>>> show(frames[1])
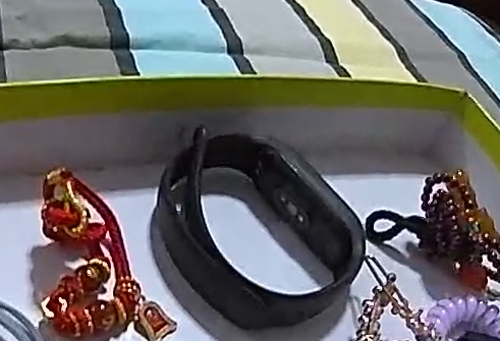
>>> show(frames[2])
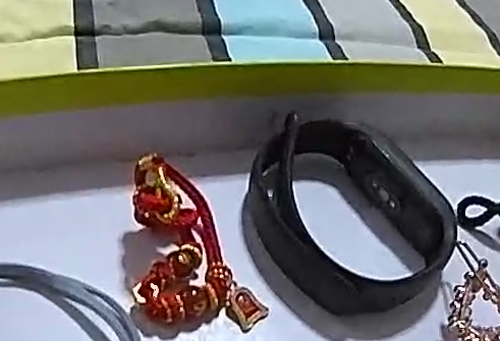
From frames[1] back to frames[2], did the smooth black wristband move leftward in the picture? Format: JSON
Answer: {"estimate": "no"}
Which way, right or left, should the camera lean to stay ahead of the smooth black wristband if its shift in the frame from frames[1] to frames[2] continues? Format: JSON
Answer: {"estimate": "right"}
